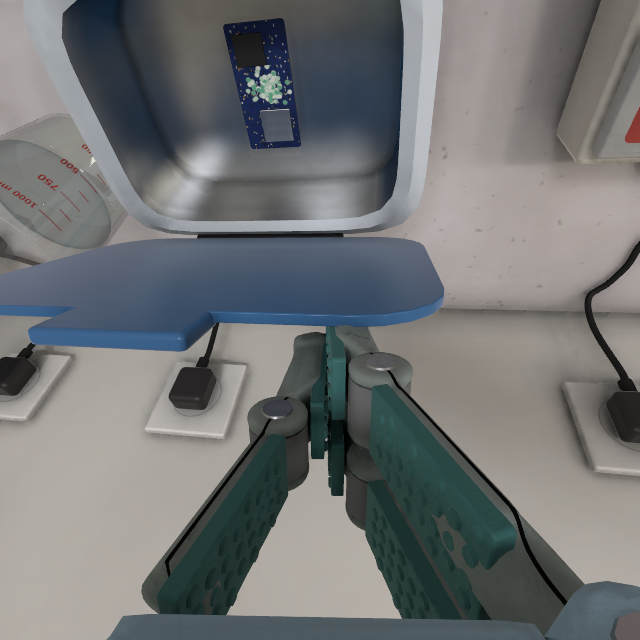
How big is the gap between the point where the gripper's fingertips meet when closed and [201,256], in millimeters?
107

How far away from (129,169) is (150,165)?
0.02 metres

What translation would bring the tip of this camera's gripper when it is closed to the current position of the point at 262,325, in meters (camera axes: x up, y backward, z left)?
(0.012, -0.328, 0.073)

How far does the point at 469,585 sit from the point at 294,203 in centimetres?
23.6

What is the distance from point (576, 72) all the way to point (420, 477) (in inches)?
12.28

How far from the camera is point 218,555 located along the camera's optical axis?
0.06 meters

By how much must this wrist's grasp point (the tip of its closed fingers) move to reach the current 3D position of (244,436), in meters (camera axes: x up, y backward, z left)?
(-0.093, -0.230, 0.075)

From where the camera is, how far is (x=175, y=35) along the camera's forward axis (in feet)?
0.72

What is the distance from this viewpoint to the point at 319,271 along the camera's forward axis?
157 millimetres

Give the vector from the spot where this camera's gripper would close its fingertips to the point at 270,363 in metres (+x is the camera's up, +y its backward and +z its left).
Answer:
(-0.030, -0.287, 0.058)

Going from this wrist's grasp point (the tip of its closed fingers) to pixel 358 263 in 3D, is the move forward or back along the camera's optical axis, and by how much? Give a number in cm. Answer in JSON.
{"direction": "forward", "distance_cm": 4.0}

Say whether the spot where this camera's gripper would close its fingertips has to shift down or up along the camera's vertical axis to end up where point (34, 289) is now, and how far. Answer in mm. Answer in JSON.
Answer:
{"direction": "up", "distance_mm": 31}

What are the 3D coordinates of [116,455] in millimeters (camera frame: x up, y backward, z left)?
(-130, -360, 196)

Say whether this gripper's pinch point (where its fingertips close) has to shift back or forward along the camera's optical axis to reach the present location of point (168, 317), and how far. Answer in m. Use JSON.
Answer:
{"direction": "back", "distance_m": 0.018}

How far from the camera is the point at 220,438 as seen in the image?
0.36 meters

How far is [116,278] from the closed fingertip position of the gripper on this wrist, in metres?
0.10

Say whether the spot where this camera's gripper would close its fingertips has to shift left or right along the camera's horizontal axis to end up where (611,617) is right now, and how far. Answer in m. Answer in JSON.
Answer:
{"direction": "right", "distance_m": 0.026}

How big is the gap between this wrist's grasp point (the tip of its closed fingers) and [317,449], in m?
0.03

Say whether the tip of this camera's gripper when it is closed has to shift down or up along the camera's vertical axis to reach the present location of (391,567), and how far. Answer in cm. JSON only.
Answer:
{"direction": "down", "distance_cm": 3.3}

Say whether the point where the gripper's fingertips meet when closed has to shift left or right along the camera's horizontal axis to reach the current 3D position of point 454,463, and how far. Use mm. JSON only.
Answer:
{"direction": "right", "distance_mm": 18}
